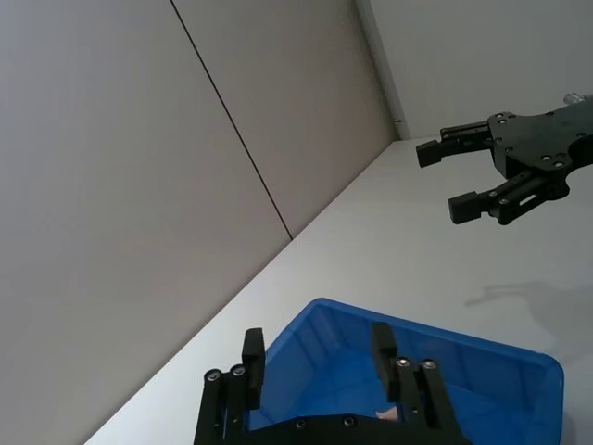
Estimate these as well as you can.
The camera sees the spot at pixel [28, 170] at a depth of 0.42 meters.
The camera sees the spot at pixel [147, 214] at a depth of 0.51 meters.
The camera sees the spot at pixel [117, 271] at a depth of 0.49 meters.
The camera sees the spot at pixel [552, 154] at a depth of 0.23 meters.
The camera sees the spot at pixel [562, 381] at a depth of 0.24 meters.
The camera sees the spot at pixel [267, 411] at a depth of 0.34 meters.
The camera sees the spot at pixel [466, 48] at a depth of 0.70 meters.
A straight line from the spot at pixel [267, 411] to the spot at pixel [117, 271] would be 0.28 meters long.
